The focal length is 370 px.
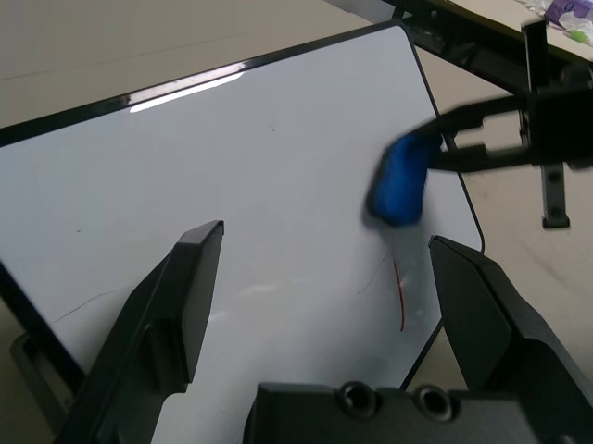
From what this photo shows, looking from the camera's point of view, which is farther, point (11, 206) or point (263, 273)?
point (263, 273)

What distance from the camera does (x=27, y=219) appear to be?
91 mm

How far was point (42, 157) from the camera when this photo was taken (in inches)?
3.73

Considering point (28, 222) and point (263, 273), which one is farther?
point (263, 273)

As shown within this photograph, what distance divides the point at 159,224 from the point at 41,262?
3.2 centimetres

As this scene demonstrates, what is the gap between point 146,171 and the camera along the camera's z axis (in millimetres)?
111

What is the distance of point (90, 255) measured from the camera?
0.324 ft

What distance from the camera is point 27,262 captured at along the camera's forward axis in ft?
0.296

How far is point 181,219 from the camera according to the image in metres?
0.115

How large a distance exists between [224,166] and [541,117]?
0.566 feet

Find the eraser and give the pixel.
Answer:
[400, 180]

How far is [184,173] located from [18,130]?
4.4 cm

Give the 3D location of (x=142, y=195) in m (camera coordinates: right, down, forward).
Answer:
(-0.046, -0.009, 0.109)

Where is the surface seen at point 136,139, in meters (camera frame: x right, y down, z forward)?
(-0.048, -0.026, 0.110)

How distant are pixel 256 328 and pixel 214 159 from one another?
61 mm

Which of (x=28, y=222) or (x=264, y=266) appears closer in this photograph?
(x=28, y=222)

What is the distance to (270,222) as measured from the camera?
136 mm

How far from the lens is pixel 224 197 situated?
0.413 ft
